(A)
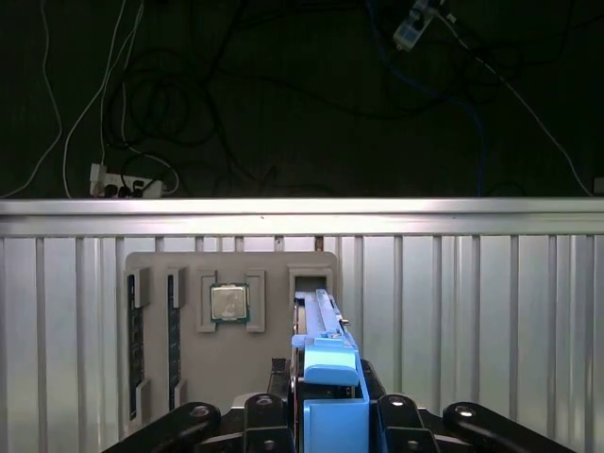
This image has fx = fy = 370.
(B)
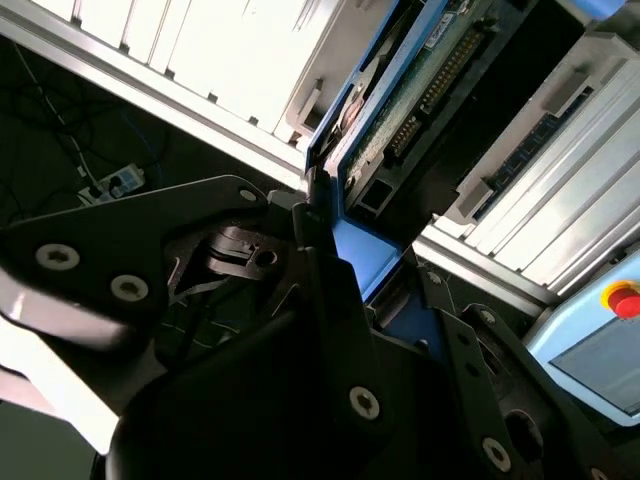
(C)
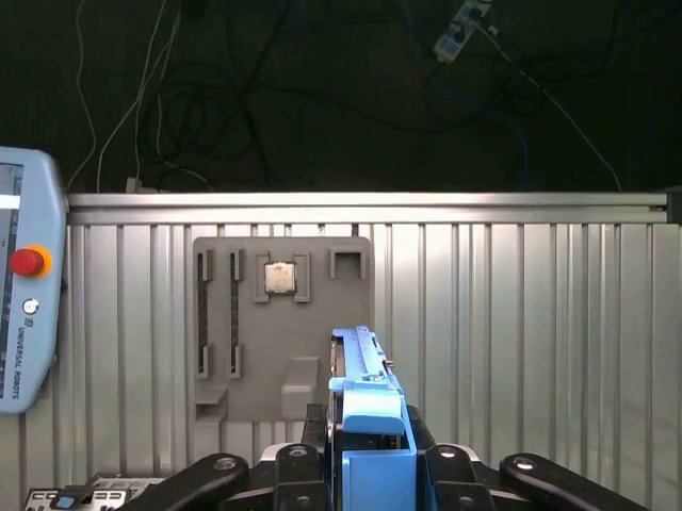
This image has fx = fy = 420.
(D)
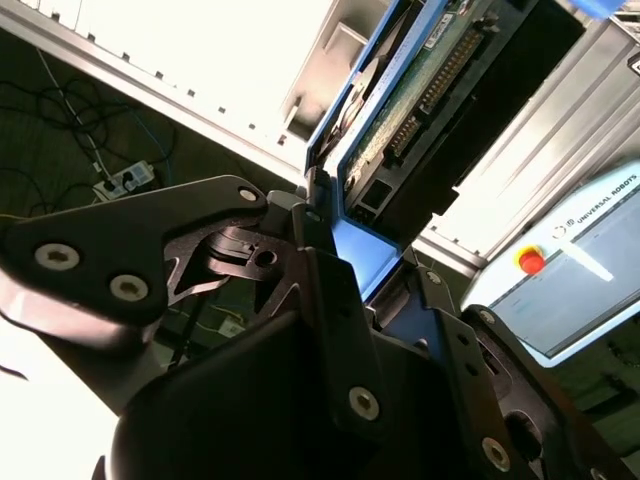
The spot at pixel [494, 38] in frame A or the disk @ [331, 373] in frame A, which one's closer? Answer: Should be the disk @ [331, 373] in frame A.
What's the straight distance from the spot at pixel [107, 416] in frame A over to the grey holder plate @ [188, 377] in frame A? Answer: My estimate is 97 mm.
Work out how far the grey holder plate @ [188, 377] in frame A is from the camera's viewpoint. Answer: Close to 366 mm.
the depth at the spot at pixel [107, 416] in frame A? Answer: It's 374 mm away.
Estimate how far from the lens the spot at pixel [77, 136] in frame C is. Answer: It's 1333 mm away.
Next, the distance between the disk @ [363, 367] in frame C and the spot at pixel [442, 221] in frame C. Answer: Around 367 mm.
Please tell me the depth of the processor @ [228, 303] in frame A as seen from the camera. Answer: About 354 mm from the camera.
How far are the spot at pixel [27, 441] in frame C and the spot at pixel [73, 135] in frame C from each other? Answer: Close to 1144 mm.
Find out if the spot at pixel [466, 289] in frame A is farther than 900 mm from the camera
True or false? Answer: False
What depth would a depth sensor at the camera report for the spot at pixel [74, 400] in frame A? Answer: The spot at pixel [74, 400] in frame A sits about 373 mm away.
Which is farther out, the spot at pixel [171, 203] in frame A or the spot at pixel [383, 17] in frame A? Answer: Probably the spot at pixel [383, 17] in frame A.
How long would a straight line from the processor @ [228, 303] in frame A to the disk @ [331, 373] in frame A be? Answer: About 242 mm.
